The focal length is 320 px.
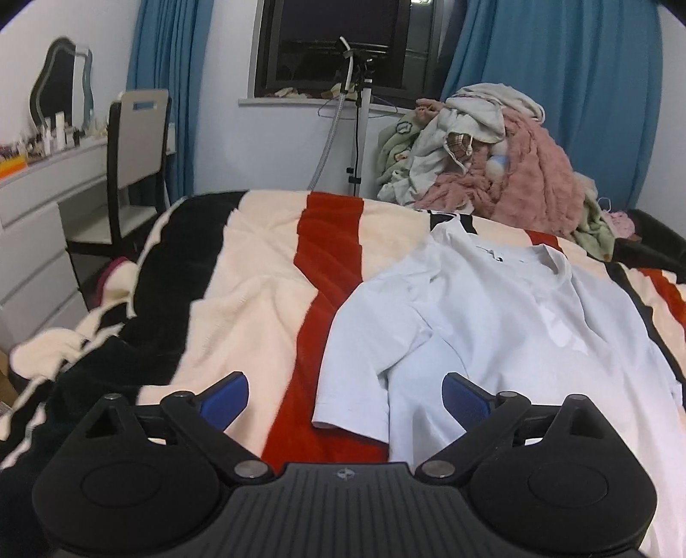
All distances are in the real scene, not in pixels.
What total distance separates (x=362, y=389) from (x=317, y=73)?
1829 mm

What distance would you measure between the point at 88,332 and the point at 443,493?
364mm

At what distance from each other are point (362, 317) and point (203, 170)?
182.2 cm

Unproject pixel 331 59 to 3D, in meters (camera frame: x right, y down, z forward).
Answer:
(-0.092, -1.340, 1.412)

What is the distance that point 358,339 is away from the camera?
0.252 meters

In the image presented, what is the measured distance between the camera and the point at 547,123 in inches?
50.99

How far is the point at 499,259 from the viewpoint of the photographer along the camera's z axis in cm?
45.8

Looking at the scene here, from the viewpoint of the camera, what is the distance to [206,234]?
1.141ft

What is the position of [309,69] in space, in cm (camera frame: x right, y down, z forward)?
(-21.8, -129.2, 144.4)

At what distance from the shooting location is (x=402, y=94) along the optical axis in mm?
1459

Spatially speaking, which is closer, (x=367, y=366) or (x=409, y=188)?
(x=367, y=366)

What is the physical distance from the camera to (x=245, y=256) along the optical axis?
31.8 cm

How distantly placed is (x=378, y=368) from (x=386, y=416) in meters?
0.040

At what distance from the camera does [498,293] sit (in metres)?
0.314

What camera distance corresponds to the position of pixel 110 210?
0.910 meters

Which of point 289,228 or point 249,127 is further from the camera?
point 249,127

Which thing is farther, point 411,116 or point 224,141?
point 224,141

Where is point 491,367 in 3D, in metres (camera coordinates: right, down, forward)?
(0.128, 0.061, 0.261)

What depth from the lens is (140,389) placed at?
0.572 feet

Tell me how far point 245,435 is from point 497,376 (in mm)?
206

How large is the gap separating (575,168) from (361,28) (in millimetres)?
1461

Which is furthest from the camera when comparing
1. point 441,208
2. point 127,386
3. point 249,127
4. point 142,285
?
point 249,127

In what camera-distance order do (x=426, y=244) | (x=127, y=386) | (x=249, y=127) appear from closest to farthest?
(x=127, y=386) → (x=426, y=244) → (x=249, y=127)
